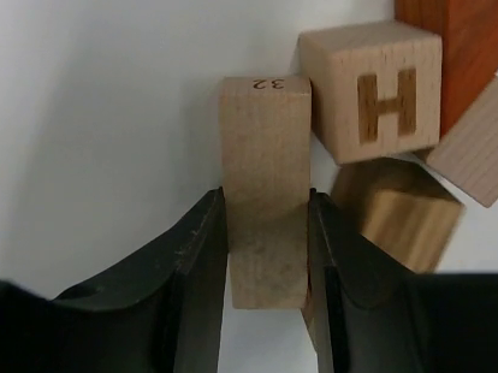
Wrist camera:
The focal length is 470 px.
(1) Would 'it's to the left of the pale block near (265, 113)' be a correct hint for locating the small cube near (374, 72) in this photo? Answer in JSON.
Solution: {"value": "no"}
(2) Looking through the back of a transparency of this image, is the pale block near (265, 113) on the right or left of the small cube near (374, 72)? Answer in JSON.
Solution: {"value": "right"}
